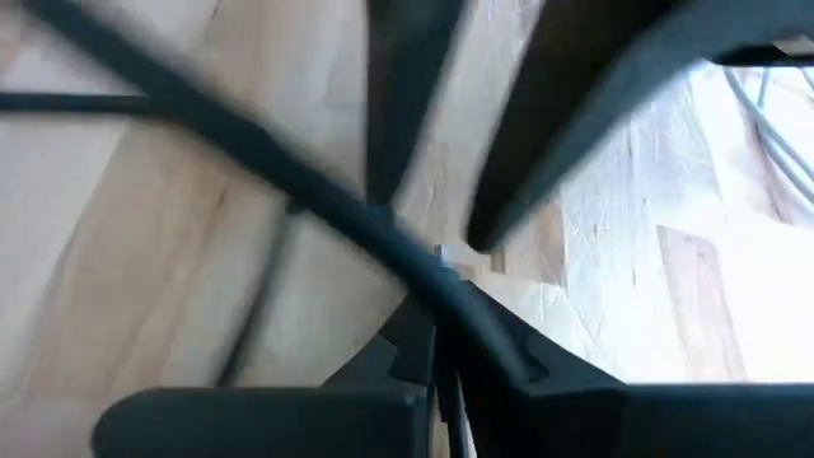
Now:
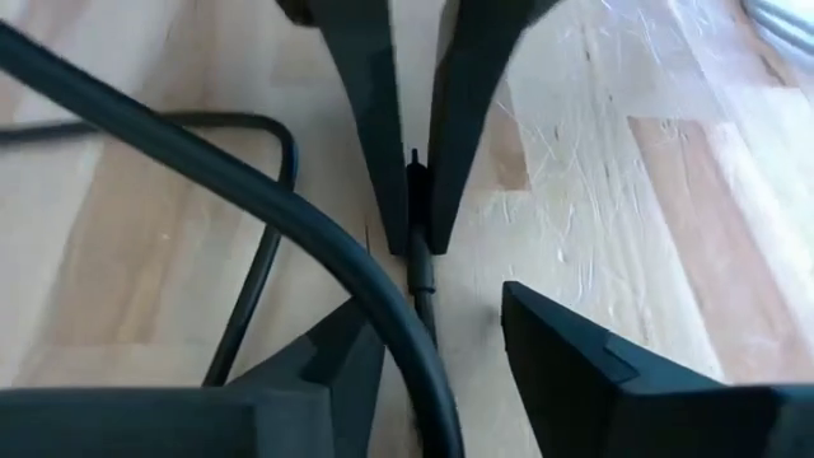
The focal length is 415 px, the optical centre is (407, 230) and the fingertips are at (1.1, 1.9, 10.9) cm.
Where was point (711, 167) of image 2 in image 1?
[719, 292]
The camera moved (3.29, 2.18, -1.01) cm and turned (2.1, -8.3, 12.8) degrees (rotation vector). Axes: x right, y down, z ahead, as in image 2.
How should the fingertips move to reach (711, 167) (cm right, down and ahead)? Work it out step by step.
In image 1: (719, 292)
Lens distortion: small
Corrected for the turn = (719, 292) rotated by (-2.1, 8.3, -12.8) degrees = (836, 229)
Disparity in x = 836 - 711 = 125 px
Pixels from centre = 836 - 407 = 429 px
Depth = (focal length * move right - pixels from centre * move ahead) / disparity = (415 * 3.29 - 429 * (-1.01)) / 125 = (1365.35 - (-433.29)) / 125 = 1798.64 / 125 = 14.4 cm
Right of the camera: about 10.7 cm
Down from the camera: about -2.2 cm
From the fingertips = (right, down, depth) - fingertips = (10.7, -2.2, 14.4) - (1.1, 1.9, 10.9) = (9.6, -4.1, 3.5) cm
If I closed now, would that point be between the fingertips? no
